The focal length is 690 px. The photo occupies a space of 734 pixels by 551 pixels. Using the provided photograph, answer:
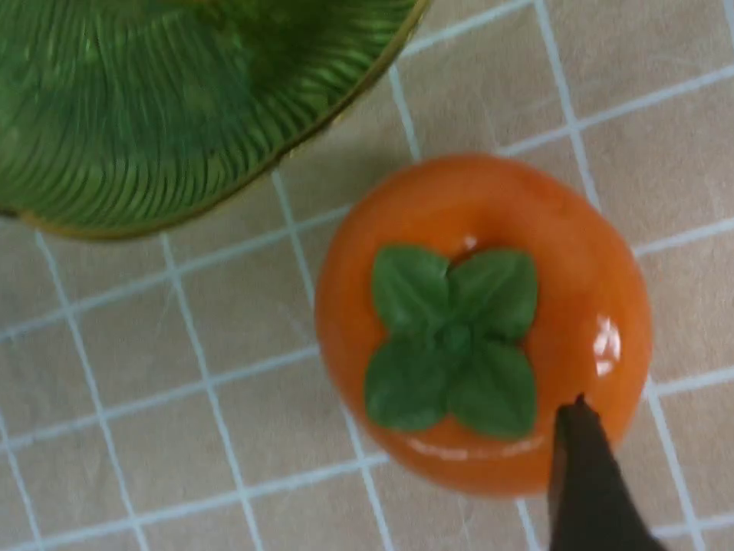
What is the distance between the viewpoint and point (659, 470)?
0.680ft

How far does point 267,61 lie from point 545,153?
0.098 meters

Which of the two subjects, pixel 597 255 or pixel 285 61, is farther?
pixel 285 61

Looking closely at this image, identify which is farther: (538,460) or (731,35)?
(731,35)

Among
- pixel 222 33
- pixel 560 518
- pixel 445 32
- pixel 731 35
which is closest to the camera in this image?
pixel 560 518

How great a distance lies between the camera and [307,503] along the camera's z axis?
0.819 feet

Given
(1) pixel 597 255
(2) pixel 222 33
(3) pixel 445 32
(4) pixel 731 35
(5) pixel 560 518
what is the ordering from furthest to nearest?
(2) pixel 222 33, (3) pixel 445 32, (4) pixel 731 35, (1) pixel 597 255, (5) pixel 560 518

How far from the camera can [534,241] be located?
0.166 meters

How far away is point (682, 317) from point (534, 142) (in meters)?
0.069

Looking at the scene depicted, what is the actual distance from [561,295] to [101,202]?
15.6 cm

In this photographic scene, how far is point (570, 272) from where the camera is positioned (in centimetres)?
16.3

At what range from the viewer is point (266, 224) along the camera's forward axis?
24.7 centimetres

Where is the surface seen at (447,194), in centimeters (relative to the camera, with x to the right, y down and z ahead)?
(2.0, -2.0, 17.5)

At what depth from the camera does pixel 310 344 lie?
24.5 cm

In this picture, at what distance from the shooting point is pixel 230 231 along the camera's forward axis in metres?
0.252

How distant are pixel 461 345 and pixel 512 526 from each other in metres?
0.088

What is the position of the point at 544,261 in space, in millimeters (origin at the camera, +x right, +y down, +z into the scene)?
(42, -3, 164)

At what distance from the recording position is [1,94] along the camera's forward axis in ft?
0.885

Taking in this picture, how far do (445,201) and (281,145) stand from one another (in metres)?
0.066

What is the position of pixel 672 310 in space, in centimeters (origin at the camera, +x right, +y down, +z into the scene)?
(9.1, 1.0, 20.4)

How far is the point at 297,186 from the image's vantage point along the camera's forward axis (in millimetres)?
242

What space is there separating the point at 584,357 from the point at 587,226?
33 mm

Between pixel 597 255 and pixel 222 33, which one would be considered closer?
pixel 597 255
